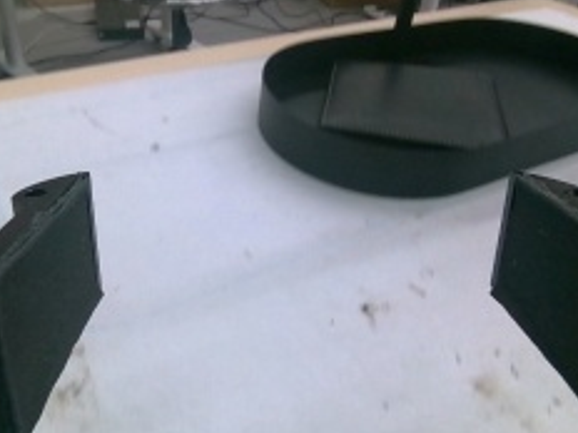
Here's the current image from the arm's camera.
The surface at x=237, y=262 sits 24.0 cm from the camera.
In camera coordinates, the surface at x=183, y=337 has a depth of 20.6 cm.
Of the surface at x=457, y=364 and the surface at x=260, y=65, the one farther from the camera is the surface at x=260, y=65.
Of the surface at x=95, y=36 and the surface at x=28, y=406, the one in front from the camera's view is the surface at x=28, y=406.
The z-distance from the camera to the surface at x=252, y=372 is 19.7 cm.
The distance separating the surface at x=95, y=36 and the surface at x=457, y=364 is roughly 214.5 cm.
